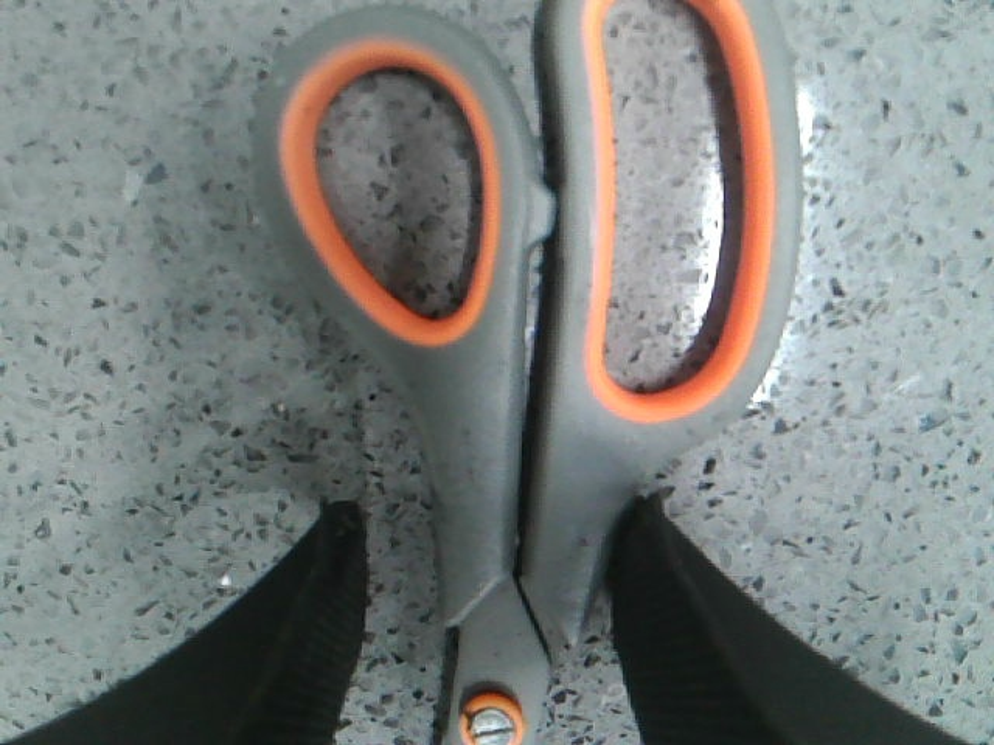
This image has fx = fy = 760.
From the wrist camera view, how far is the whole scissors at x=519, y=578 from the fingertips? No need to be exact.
It measures 0.01 m.
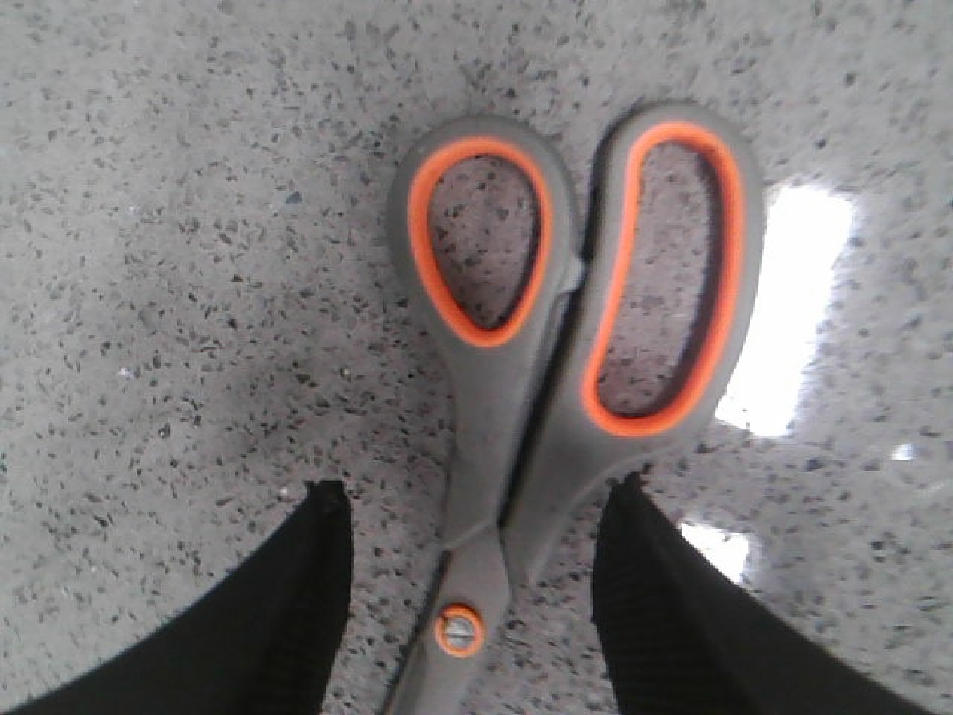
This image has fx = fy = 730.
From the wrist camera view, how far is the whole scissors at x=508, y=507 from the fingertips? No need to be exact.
It measures 0.05 m.
